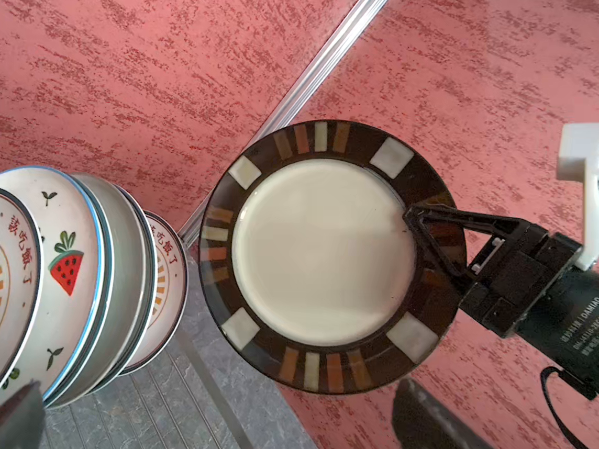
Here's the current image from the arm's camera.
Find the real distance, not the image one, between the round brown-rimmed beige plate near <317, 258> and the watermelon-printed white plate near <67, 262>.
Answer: about 8.5 inches
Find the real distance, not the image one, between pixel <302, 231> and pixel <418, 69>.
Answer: about 20.9 inches
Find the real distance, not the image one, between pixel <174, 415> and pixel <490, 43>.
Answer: about 30.1 inches
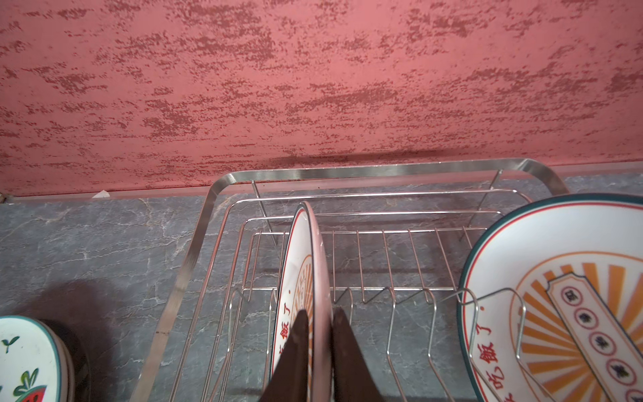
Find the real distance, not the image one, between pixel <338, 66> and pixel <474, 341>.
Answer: about 10.8 inches
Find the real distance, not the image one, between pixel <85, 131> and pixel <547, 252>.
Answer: about 20.2 inches
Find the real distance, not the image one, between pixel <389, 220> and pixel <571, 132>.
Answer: about 10.3 inches
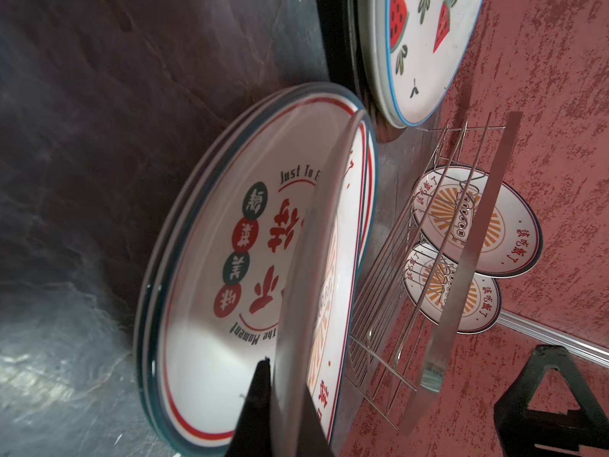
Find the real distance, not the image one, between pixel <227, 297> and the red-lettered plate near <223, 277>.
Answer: about 0.5 inches
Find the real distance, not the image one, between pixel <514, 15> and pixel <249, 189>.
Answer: about 20.4 inches
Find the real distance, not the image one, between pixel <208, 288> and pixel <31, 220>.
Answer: about 2.6 inches
